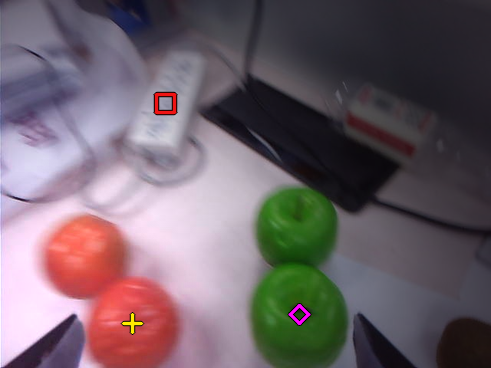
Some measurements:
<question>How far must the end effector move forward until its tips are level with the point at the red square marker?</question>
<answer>about 377 mm</answer>
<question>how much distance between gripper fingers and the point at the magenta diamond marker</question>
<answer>about 174 mm</answer>
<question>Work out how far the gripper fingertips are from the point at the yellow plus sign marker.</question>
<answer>about 191 mm</answer>
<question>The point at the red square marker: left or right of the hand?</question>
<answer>left</answer>
